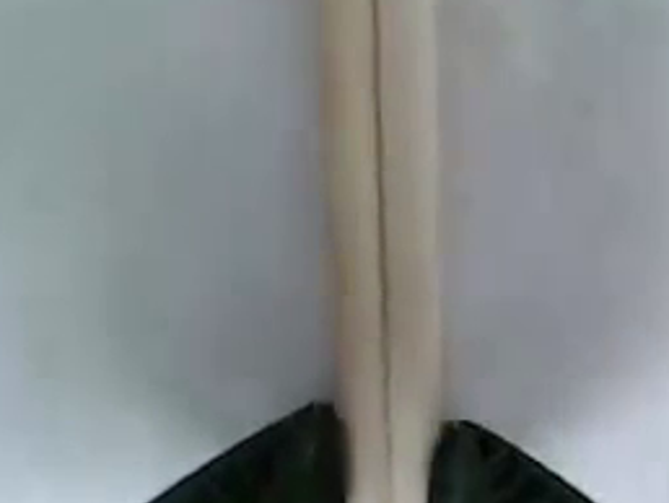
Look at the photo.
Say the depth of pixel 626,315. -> Approximately 5.3 inches.
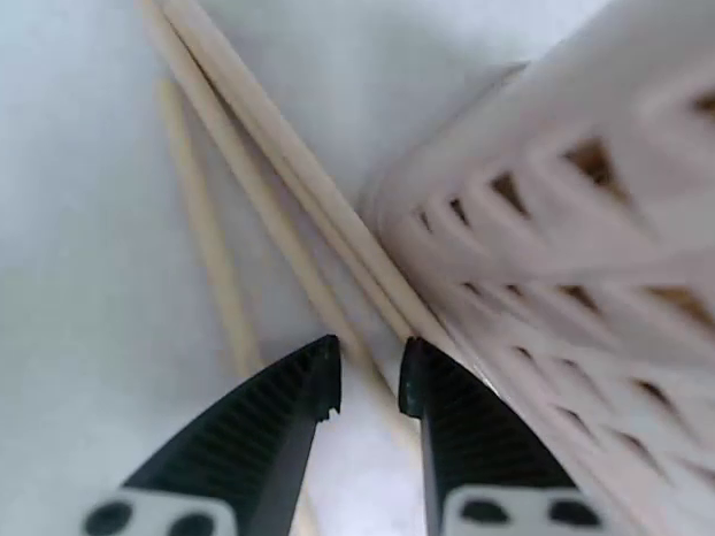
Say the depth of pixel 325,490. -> Approximately 5.3 inches.
